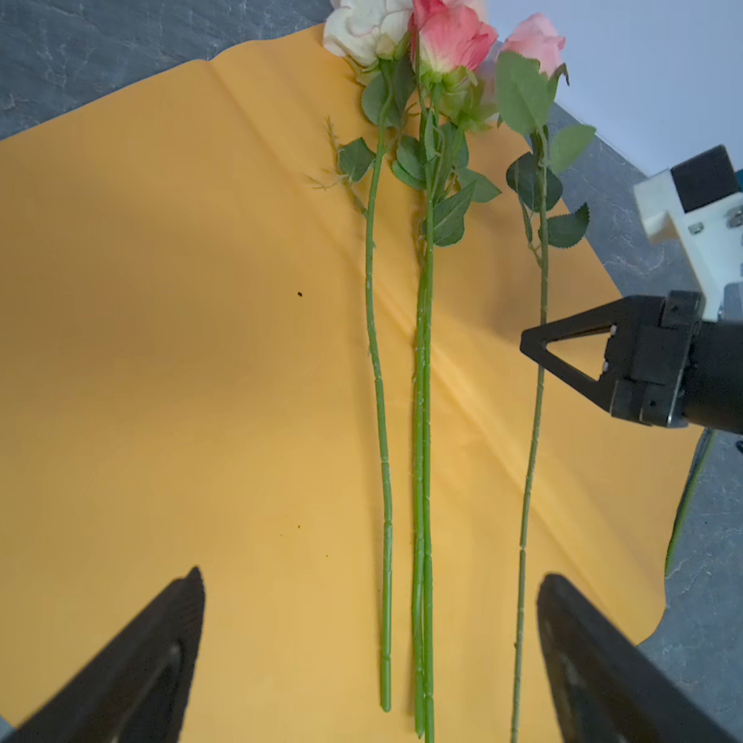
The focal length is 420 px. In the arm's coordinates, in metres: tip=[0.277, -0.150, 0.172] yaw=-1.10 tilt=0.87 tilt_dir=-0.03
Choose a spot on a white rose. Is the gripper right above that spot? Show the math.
White rose: pixel (366, 26)
Where the gripper would land: (210, 540)
Error right in the image ~ 0.076 m
Error up in the image ~ 0.339 m
Image right, in the arm's axes = (cos(yaw), sin(yaw)) = (cos(-1.10), sin(-1.10)) = (0.454, -0.891)
Image up, in the arm's axes = (-sin(yaw), cos(yaw)) = (0.891, 0.454)
Move = error right * image right + error up * image up = 0.076 * (0.454, -0.891) + 0.339 * (0.891, 0.454) = (0.337, 0.086) m
New position = tip + move = (0.277, -0.150) + (0.337, 0.086) = (0.614, -0.064) m
Length of the move = sqrt(0.337**2 + 0.086**2) = 0.348 m
Lined up (within 0.02 m)? 0.348 >= 0.02, so no
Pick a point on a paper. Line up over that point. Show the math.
Paper: pixel (69, 321)
Where the gripper would land: (210, 540)
Error right in the image ~ -0.079 m
Error up in the image ~ 0.104 m
Image right, in the arm's axes = (cos(yaw), sin(yaw)) = (cos(-1.10), sin(-1.10)) = (0.454, -0.891)
Image up, in the arm's axes = (-sin(yaw), cos(yaw)) = (0.891, 0.454)
Move = error right * image right + error up * image up = -0.079 * (0.454, -0.891) + 0.104 * (0.891, 0.454) = (0.057, 0.118) m
New position = tip + move = (0.277, -0.150) + (0.057, 0.118) = (0.334, -0.032) m
Length of the move = sqrt(0.057**2 + 0.118**2) = 0.131 m
Lined up to begin with (within 0.02 m)? 0.131 >= 0.02, so no
